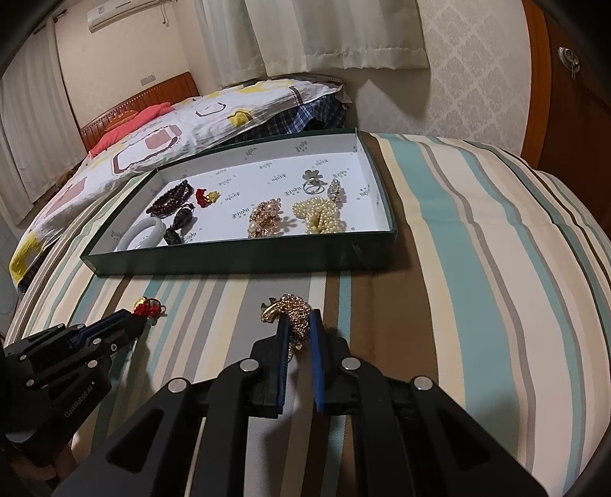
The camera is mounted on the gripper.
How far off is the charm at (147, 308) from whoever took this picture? About 15.4 centimeters
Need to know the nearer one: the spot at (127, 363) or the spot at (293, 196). The spot at (127, 363)
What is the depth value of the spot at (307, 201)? About 20.3 centimeters
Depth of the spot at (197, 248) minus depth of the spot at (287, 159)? About -14.6 centimeters
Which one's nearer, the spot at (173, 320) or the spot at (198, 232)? The spot at (173, 320)
